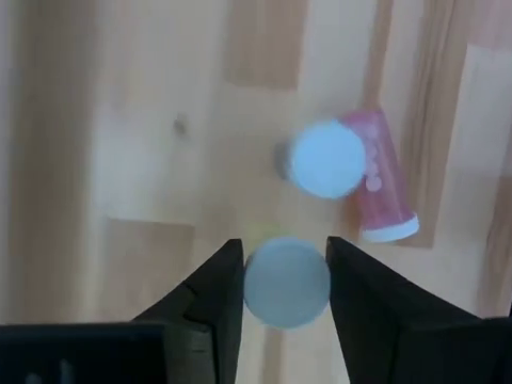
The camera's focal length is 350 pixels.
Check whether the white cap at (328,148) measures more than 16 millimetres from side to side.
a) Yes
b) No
a
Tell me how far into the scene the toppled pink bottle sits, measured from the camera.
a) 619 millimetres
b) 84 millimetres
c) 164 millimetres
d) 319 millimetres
c
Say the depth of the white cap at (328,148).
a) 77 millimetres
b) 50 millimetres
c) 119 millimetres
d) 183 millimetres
c
